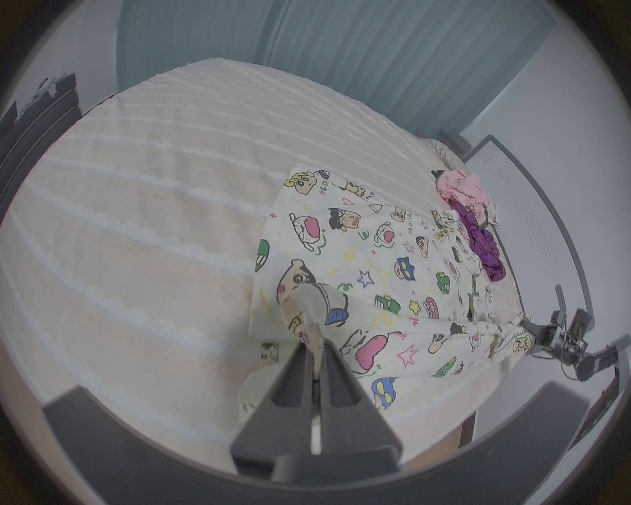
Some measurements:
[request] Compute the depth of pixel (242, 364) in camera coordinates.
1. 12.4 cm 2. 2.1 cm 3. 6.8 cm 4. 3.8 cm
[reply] 1
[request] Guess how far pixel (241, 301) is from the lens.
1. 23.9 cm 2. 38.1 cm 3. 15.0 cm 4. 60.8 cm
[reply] 3
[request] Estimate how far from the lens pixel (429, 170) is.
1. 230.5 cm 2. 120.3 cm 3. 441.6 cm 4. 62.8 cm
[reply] 4
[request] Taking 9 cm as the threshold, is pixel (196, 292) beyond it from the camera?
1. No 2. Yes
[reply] 2
